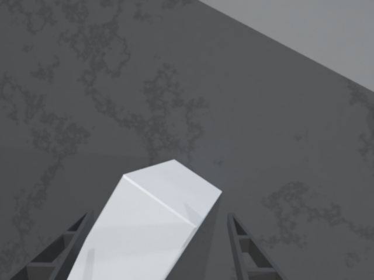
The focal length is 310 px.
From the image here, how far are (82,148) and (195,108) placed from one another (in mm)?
97

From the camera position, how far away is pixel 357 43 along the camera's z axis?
197 mm

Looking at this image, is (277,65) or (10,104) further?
(10,104)

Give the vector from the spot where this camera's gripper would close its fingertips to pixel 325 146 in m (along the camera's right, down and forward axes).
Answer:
(0.103, -0.030, 0.063)

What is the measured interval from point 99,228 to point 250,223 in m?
0.110

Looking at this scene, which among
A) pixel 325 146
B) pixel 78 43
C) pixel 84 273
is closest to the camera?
pixel 84 273

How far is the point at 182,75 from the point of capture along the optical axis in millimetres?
224

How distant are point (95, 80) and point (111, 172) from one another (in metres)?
0.074

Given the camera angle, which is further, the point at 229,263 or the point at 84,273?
the point at 229,263

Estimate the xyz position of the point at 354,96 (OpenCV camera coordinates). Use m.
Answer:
(0.107, -0.028, 0.197)

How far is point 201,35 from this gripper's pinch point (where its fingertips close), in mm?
138

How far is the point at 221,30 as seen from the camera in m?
0.217

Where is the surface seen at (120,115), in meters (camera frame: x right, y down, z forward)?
(-0.051, -0.019, 0.237)

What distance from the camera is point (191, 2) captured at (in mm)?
222

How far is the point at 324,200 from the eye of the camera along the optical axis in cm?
20.3

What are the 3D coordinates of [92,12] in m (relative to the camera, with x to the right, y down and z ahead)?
(-0.074, -0.100, 0.241)

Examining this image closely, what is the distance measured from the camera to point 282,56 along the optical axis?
20.7cm

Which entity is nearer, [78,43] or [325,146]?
[325,146]

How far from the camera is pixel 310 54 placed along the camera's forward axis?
0.204m

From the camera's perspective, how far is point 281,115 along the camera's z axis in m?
0.208

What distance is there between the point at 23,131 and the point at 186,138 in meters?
0.141

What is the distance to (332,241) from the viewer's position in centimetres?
20.3

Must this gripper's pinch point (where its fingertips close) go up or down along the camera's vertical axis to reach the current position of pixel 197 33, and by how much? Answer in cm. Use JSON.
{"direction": "up", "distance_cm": 11.1}

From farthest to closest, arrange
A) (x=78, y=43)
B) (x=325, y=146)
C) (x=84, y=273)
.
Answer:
1. (x=78, y=43)
2. (x=325, y=146)
3. (x=84, y=273)

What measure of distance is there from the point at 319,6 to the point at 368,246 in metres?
0.158

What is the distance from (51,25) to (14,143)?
0.103 m

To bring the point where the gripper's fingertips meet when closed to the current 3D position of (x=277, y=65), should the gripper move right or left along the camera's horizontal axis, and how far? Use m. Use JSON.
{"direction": "right", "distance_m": 0.073}
